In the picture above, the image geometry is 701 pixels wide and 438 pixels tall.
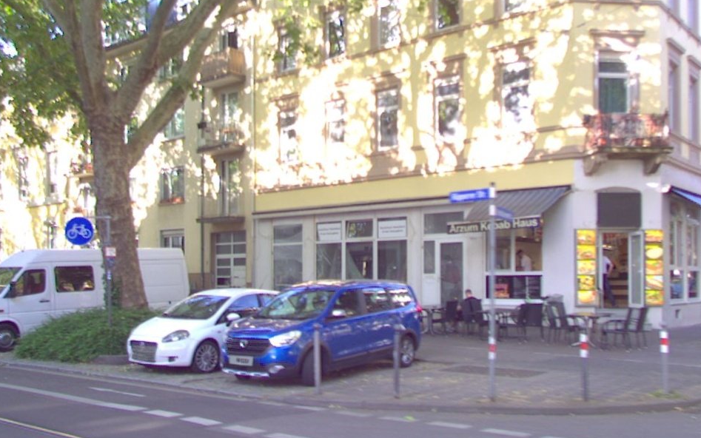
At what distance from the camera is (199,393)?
1168 cm

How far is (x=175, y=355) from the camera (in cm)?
1288

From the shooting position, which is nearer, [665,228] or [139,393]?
[139,393]

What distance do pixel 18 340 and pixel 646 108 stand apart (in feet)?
59.7

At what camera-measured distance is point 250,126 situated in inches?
1187

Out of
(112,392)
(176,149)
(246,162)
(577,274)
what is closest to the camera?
(112,392)

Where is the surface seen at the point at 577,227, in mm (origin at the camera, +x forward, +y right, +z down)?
(21479, 6463, 261)

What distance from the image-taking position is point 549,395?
35.8 feet

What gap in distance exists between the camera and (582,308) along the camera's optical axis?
832 inches

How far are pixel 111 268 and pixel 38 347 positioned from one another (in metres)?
2.35

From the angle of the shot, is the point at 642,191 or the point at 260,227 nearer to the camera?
the point at 642,191

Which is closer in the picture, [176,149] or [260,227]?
[260,227]

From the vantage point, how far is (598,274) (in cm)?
2160

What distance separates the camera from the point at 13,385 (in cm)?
1224

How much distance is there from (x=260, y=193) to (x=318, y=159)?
3244 millimetres

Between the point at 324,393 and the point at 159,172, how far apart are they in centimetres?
2375

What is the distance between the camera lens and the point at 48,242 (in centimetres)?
3981

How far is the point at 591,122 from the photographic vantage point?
21290 millimetres

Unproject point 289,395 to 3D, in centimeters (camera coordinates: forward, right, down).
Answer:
(1156, -98, 272)

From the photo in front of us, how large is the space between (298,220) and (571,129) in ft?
34.6

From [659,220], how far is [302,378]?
14148 millimetres

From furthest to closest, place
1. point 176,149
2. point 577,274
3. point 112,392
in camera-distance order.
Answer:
1. point 176,149
2. point 577,274
3. point 112,392

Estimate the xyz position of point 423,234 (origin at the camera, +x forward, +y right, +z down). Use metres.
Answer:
(24.68, 2.42, 0.49)
